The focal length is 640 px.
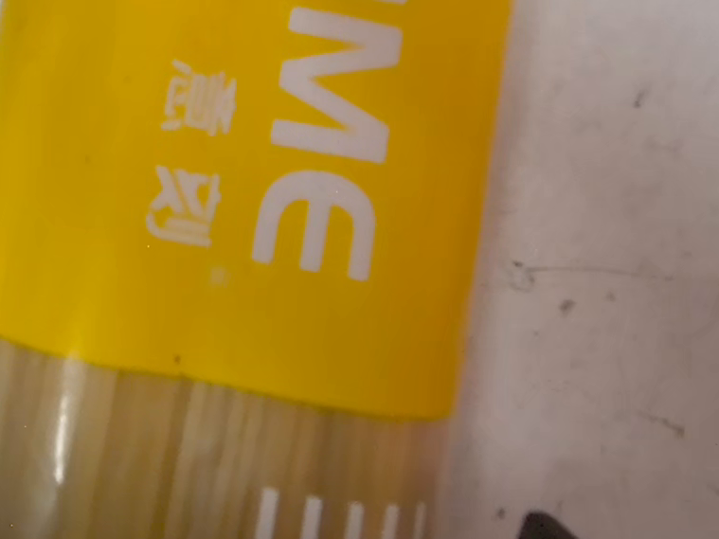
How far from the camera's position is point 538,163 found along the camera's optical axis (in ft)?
0.396

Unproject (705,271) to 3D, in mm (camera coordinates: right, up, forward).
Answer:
(56, 1, 126)

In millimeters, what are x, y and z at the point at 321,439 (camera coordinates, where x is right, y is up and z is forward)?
(-6, -20, 84)

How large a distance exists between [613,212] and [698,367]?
27 millimetres

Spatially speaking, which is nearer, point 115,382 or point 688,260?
point 115,382

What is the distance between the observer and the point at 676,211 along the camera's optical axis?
0.125 m

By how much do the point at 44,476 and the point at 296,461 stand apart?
0.032m

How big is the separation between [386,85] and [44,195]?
4.7cm

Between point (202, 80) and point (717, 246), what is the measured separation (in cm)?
9.4

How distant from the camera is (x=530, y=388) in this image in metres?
0.122

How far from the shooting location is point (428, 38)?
0.088 meters

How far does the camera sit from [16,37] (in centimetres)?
8.1

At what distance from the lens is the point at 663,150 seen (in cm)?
12.5

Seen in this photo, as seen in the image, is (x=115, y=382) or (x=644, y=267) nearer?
(x=115, y=382)

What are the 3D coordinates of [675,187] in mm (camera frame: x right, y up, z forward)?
(52, 14, 125)

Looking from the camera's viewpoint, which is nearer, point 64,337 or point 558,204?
point 64,337

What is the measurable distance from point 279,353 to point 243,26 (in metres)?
0.040

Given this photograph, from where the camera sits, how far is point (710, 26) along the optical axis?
12.6 centimetres

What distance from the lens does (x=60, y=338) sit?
0.250 feet

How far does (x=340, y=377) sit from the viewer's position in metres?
0.085
